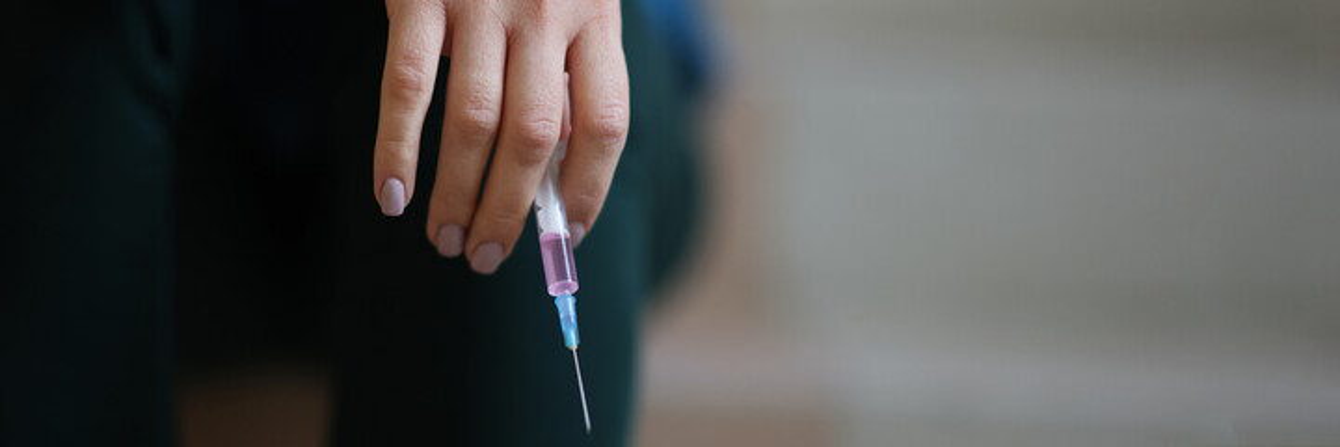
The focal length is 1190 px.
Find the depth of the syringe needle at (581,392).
The camera is 15.6 inches from the syringe needle at (581,392).

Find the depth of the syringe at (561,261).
The camera is 14.5 inches from the syringe at (561,261).

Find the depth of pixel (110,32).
The camera is 15.9 inches from pixel (110,32).

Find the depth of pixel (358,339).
The camera is 16.5 inches from pixel (358,339).

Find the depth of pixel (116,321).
The camera is 16.2 inches from pixel (116,321).

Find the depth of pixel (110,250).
The camera is 16.2 inches from pixel (110,250).

